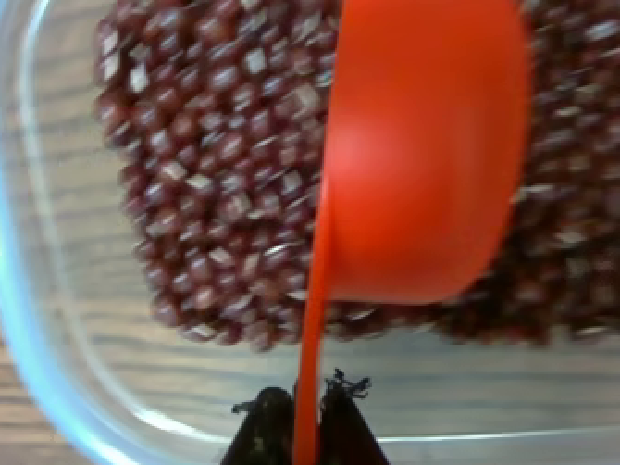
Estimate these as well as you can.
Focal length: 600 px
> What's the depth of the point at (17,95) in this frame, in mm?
~178 mm
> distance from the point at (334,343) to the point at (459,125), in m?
~0.101 m
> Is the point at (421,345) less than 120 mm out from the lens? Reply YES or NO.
NO
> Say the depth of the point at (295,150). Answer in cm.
~12.9 cm
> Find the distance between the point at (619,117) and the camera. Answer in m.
~0.131 m
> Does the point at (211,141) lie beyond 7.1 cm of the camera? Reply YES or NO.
YES
